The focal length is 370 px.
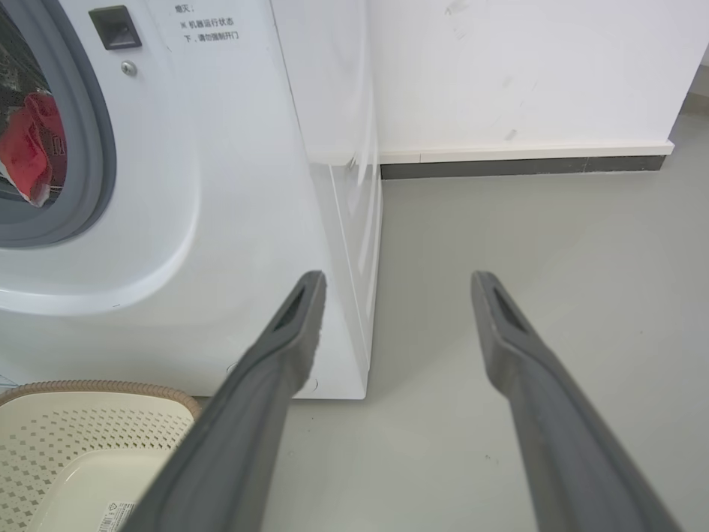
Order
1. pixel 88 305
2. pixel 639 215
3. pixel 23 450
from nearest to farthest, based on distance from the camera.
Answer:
pixel 88 305 → pixel 23 450 → pixel 639 215

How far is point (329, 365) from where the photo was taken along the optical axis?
452 mm

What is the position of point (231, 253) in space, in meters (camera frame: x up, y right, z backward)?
(0.010, -0.103, -0.322)

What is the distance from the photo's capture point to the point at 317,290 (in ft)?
0.34

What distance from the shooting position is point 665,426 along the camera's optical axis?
0.45 metres

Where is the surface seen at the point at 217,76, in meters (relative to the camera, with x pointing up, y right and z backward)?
(0.108, -0.078, -0.215)

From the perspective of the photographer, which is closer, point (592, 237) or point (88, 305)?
point (88, 305)

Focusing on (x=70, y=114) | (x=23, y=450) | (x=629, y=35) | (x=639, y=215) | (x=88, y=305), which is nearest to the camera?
(x=70, y=114)

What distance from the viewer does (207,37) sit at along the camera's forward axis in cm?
20.1

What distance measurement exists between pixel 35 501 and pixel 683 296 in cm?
102.1

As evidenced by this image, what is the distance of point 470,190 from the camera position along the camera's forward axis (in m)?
0.86

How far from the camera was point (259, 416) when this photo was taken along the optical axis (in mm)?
70

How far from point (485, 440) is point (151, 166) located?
49.2 cm

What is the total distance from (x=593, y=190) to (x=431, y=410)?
0.65 metres

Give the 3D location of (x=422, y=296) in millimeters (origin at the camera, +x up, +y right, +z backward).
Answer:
(-55, 124, -668)

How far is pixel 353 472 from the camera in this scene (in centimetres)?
48.2

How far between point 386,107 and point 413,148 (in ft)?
0.40

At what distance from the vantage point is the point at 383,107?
822 millimetres

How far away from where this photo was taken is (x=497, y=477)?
0.45m

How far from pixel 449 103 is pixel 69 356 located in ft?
2.63

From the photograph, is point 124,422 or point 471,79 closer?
point 124,422

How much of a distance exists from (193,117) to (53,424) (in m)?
0.49

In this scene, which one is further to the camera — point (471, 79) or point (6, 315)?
point (471, 79)
